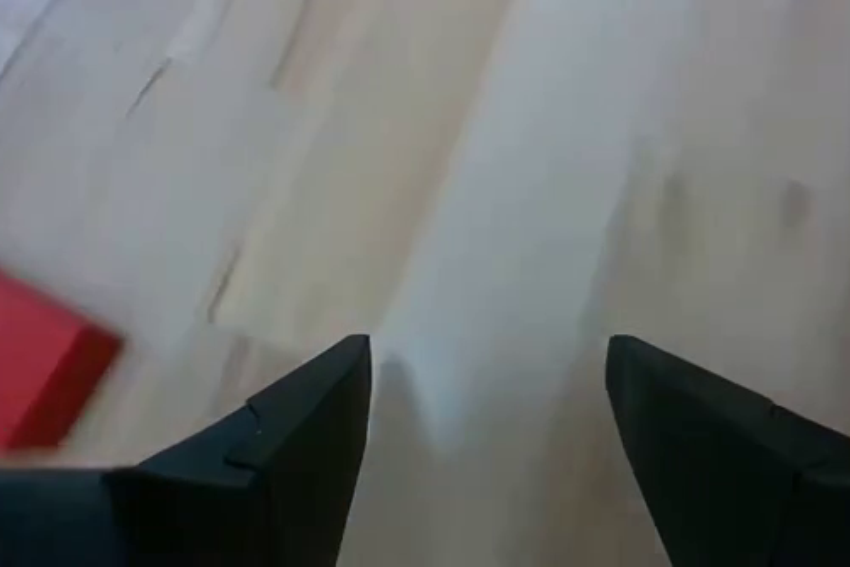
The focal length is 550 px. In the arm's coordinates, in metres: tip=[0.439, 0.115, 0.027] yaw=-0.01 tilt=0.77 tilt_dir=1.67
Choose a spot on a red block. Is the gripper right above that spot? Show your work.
Red block: at (2, 357)
Going straight down, the gripper lands at: (494, 376)
Offset right in the image ≈ -0.106 m
Offset up in the image ≈ 0.003 m
Image right, in the arm's axes = (cos(yaw), sin(yaw)) = (cos(-0.01), sin(-0.01)) = (1.000, -0.010)
Image up, in the arm's axes = (-sin(yaw), cos(yaw)) = (0.010, 1.000)
Move = offset right * image right + offset up * image up = -0.106 * (1.000, -0.010) + 0.003 * (0.010, 1.000) = (-0.106, 0.004) m
New position = tip + move = (0.439, 0.115) + (-0.106, 0.004) = (0.333, 0.119) m
Length of the move = sqrt((-0.106)^2 + 0.004^2) = 0.106 m
Lined up (within 0.02 m)? 0.106 >= 0.02, so no
